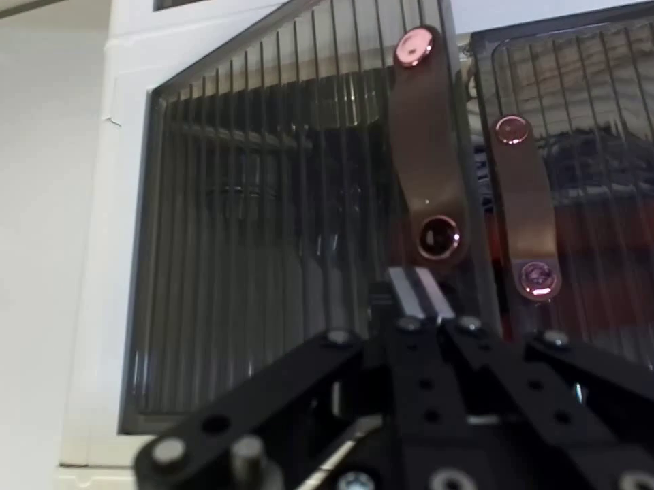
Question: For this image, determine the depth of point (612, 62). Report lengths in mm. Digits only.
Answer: 296

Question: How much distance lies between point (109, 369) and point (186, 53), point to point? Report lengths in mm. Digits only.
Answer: 205

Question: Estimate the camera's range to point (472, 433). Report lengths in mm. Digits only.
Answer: 88

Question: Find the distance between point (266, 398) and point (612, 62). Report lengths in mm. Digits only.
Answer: 299

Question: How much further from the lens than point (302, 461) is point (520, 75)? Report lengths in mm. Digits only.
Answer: 193

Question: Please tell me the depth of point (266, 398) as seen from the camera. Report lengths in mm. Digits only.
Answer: 98

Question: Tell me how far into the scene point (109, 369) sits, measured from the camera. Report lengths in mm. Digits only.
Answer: 269

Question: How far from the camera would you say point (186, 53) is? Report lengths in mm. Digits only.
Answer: 329

